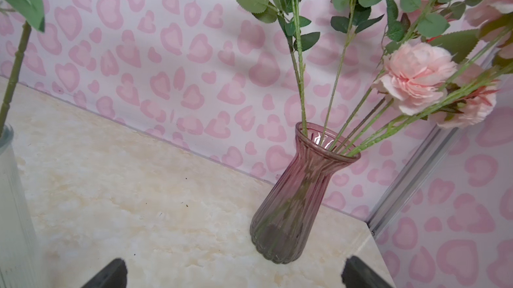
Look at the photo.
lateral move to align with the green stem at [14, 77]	left: 0.15 meters
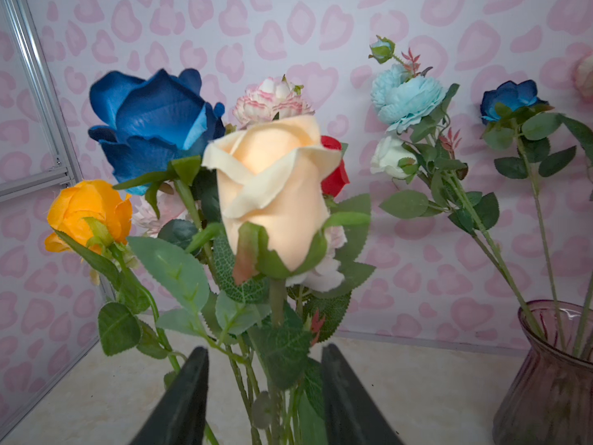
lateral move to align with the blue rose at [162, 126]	left: 0.05 meters
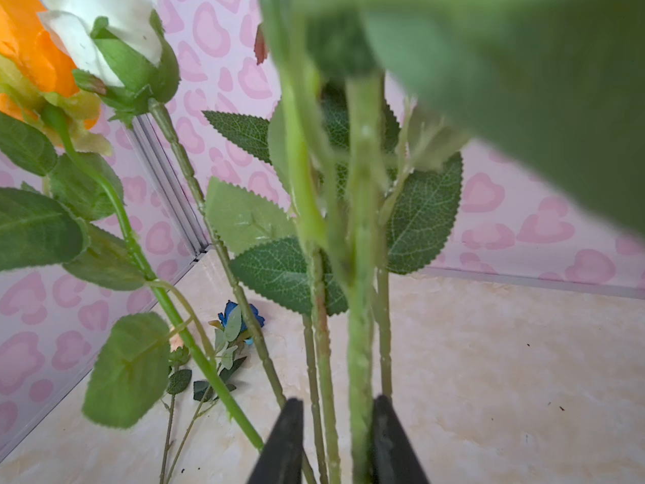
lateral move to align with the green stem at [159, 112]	left: 0.08 meters
